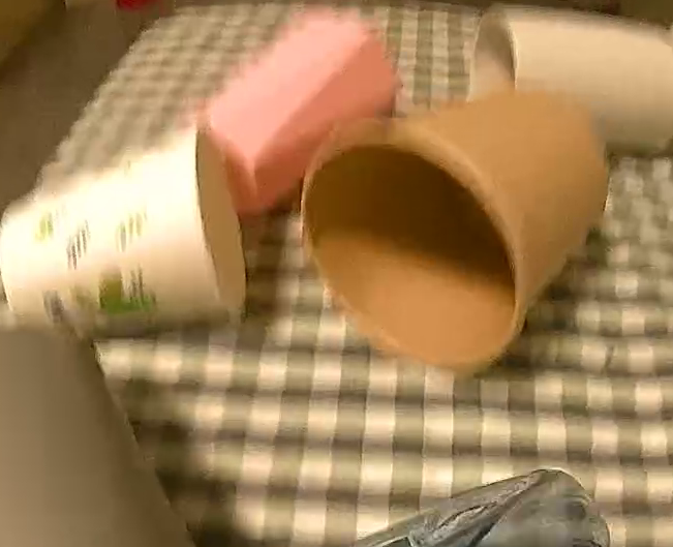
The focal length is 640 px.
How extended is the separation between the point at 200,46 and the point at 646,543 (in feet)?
1.27

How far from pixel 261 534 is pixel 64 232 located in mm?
122

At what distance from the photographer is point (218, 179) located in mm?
236

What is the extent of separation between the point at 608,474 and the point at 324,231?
0.442 ft

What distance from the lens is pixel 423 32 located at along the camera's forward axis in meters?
0.41

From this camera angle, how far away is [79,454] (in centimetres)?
14.6

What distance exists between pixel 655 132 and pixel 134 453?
0.28 m

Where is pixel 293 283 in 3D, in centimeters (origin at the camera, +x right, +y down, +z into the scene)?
(-1.7, 0.4, 25.7)

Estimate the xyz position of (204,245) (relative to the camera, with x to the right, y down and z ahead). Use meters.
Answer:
(-0.042, -0.010, 0.202)

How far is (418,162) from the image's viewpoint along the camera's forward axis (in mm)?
253

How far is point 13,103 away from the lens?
138.5 centimetres

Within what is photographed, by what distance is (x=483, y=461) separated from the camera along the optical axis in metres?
0.20

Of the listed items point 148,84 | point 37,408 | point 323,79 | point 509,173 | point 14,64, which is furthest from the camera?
point 14,64

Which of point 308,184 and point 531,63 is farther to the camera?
point 531,63

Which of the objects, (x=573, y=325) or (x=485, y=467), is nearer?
(x=485, y=467)

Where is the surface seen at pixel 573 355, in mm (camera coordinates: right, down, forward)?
(90, 30, 231)

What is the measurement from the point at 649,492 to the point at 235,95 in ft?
0.76

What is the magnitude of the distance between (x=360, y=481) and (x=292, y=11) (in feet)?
1.17

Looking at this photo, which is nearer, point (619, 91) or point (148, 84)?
point (619, 91)

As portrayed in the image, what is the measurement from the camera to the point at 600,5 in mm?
1705

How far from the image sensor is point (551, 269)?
200mm

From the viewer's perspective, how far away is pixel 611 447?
0.20 metres

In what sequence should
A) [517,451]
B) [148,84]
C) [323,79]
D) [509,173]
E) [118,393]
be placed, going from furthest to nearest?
[148,84]
[323,79]
[118,393]
[517,451]
[509,173]
